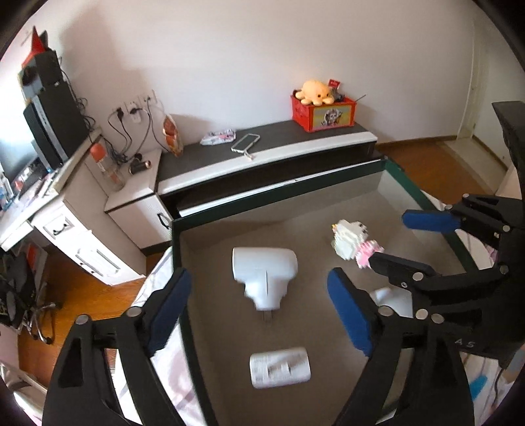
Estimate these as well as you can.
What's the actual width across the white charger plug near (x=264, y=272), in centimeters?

4.8 centimeters

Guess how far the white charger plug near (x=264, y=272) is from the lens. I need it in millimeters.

156 millimeters

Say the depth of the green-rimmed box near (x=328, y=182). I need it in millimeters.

218 millimeters

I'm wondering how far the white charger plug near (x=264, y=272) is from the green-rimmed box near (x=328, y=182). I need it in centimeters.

12.8 centimeters

